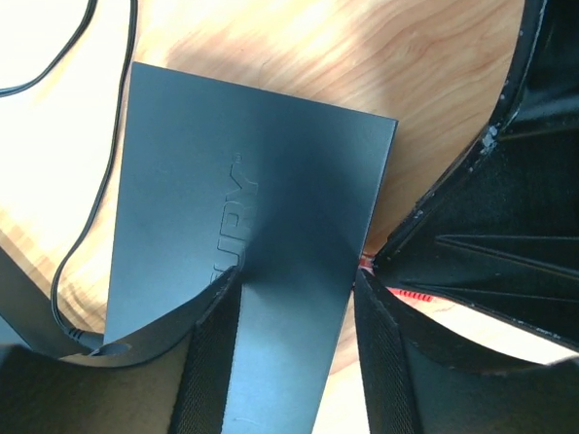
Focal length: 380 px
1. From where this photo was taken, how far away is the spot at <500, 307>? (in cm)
It's about 11.2 centimetres away.
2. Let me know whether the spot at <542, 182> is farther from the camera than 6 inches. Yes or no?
No
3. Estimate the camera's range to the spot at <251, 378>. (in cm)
That's 16.0 centimetres.
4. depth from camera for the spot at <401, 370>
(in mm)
Close to 75 millimetres.
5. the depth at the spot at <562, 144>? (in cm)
7.3 centimetres from the camera.
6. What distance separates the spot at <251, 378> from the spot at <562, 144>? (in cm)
That's roughly 13.9 centimetres.
